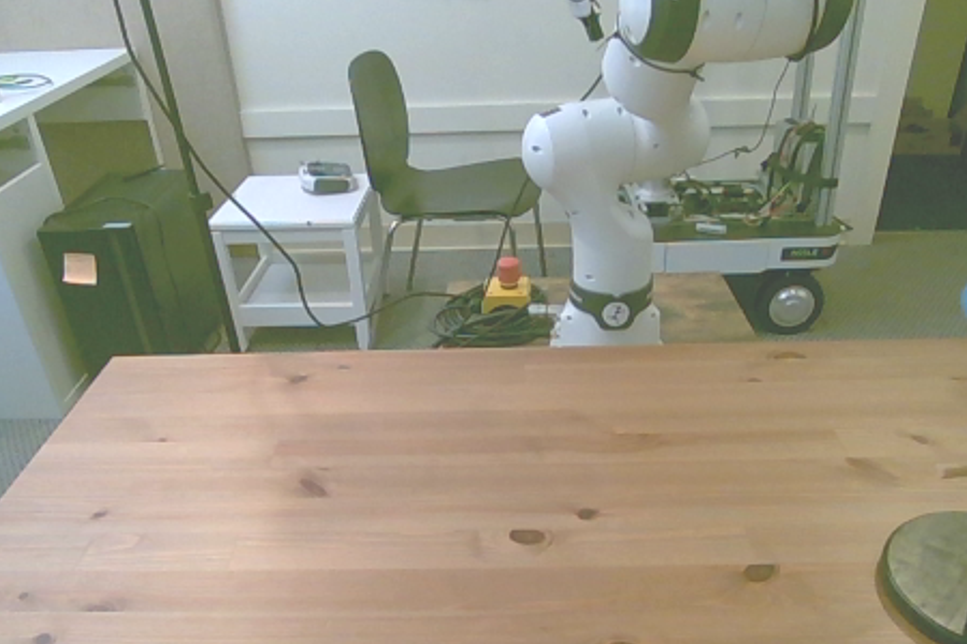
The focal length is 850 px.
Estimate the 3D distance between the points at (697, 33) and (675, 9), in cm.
3.2
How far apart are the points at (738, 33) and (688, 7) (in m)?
0.056
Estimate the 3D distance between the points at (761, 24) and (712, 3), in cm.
5.3
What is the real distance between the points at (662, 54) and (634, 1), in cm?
5.3
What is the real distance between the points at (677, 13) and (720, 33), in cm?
4.7
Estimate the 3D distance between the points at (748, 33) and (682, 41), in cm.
6.0
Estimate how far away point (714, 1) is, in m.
0.726
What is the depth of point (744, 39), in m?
0.756
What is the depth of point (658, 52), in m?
0.766
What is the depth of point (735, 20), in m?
0.739
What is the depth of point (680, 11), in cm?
72.6
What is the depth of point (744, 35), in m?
0.752
